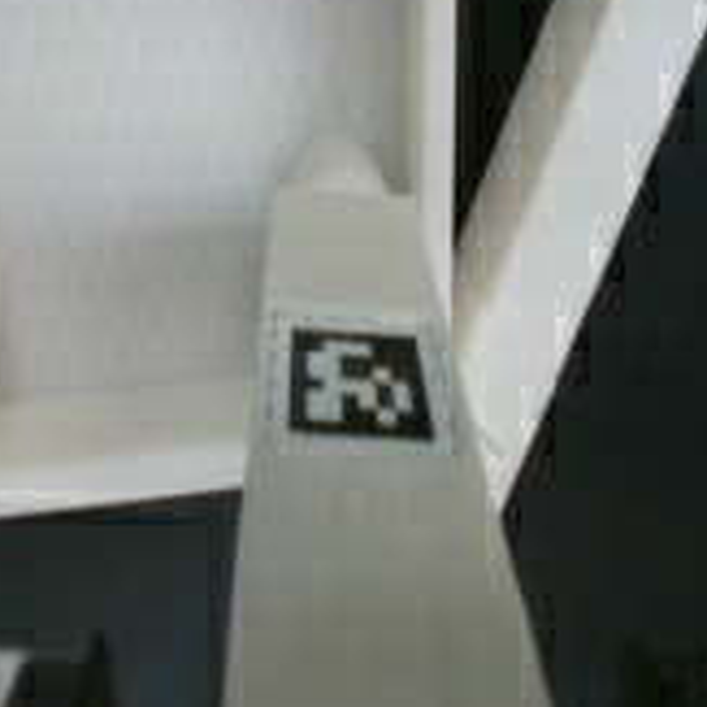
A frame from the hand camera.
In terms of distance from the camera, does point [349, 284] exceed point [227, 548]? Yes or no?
no

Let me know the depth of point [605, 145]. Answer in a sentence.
I'd say 6.3 inches.

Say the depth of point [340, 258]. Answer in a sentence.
The camera is 5.1 inches from point [340, 258].

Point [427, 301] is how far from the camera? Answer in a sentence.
It's 4.7 inches away.

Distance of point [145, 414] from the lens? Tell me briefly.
Looks like 7.1 inches.

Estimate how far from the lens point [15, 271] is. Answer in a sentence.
I'd estimate 7.0 inches.

